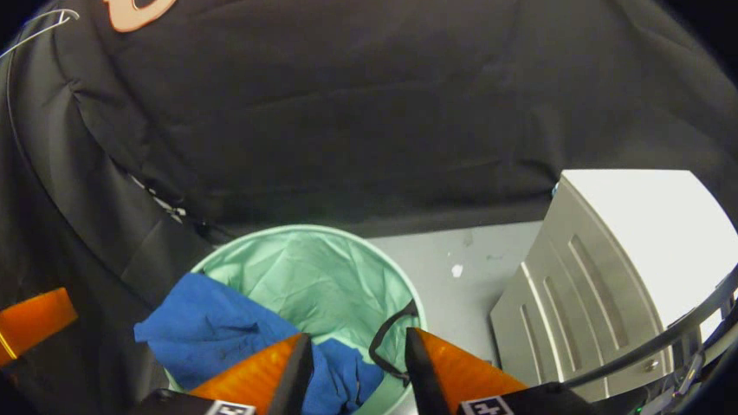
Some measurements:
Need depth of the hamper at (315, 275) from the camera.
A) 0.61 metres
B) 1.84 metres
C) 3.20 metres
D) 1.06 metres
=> A
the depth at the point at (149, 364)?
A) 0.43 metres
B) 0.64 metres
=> B
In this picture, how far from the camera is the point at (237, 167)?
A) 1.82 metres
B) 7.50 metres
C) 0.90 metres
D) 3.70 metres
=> C
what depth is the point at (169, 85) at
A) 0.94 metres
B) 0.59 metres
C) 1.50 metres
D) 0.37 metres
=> B
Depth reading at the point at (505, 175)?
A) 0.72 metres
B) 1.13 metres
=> B
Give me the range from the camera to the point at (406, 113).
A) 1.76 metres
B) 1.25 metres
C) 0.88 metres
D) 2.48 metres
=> C
